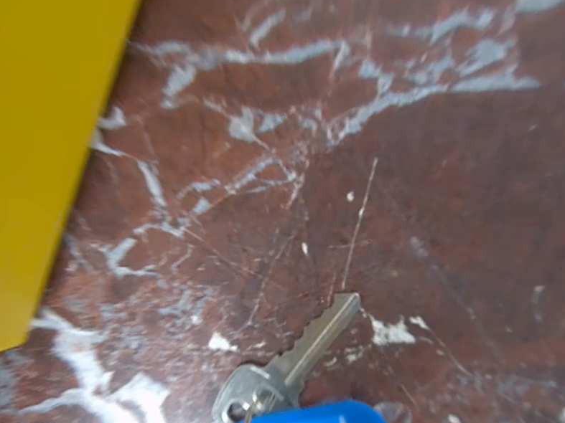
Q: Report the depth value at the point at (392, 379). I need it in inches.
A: 5.4 in or so.
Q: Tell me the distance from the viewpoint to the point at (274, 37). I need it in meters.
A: The point at (274, 37) sits about 0.146 m away.
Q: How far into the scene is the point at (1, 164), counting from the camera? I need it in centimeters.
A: It's about 10.4 cm away.
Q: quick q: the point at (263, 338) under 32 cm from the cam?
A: Yes
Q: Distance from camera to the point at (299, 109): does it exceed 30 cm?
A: No
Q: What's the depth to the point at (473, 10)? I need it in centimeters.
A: Somewhere near 14.3 cm.
